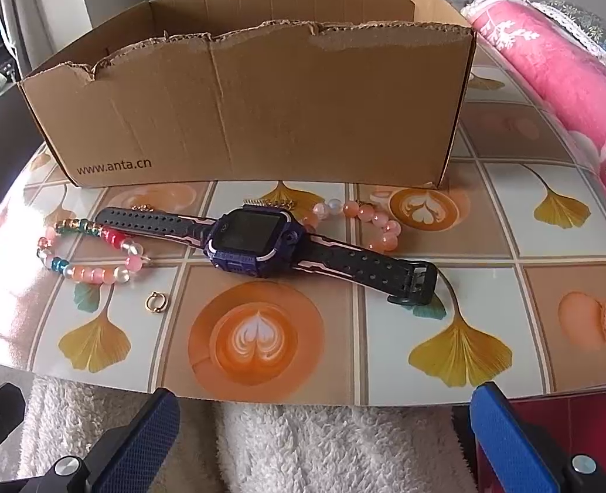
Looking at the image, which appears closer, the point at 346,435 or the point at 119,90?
the point at 346,435

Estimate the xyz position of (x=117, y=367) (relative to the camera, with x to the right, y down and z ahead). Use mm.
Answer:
(-100, 61, 167)

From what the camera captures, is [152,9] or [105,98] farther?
[152,9]

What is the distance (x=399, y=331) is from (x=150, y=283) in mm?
144

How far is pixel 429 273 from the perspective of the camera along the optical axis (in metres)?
0.18

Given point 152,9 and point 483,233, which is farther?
point 152,9

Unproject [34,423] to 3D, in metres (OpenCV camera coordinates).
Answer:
(-0.181, 0.108, 0.167)

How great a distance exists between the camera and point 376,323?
6.86 inches

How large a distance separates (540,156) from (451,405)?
227mm

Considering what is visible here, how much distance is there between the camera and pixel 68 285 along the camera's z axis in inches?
8.15

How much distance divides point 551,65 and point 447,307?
45.7cm

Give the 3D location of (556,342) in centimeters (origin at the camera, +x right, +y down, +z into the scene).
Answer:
(13.7, 4.8, 15.4)

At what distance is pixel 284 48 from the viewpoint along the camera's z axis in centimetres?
17.2

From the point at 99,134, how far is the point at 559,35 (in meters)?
0.69

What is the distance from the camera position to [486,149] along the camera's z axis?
0.26 meters

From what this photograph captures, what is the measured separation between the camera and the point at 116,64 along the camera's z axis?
18.0 cm

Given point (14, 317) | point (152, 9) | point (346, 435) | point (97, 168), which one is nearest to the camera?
point (346, 435)

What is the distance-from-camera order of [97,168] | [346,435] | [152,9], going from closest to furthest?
[346,435], [97,168], [152,9]

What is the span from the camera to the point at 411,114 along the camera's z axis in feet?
0.64

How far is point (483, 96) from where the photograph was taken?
12.66 inches

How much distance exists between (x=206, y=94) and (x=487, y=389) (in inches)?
8.13

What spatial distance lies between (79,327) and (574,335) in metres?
0.29

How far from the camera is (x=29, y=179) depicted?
30.7cm
